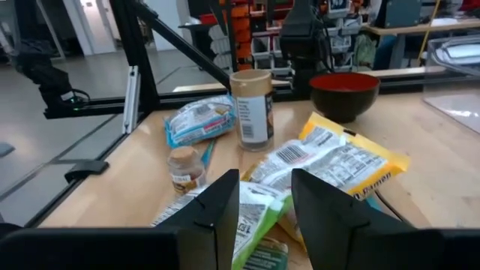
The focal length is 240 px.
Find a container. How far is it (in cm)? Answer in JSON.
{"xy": [250, 82], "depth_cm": 32.2}
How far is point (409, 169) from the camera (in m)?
0.297
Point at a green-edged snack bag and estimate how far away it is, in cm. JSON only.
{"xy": [260, 207], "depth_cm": 16.6}
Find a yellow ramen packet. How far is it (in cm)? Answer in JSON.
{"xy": [337, 154], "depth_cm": 25.7}
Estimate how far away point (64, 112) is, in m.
0.601
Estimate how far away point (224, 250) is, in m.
0.070
